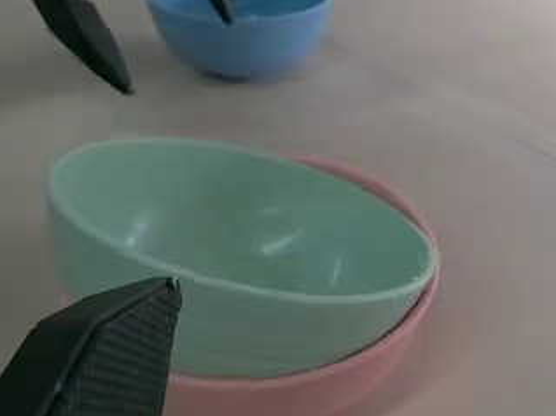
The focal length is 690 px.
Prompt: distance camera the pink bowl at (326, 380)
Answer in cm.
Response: About 21.8 cm.

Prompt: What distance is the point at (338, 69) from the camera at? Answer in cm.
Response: About 50.2 cm.

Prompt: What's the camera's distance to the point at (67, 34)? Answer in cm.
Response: About 31.7 cm.

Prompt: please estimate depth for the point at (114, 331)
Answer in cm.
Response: About 8.1 cm.

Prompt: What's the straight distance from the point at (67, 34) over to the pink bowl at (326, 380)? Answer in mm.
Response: About 196 mm.

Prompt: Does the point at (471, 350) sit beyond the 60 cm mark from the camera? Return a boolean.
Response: False

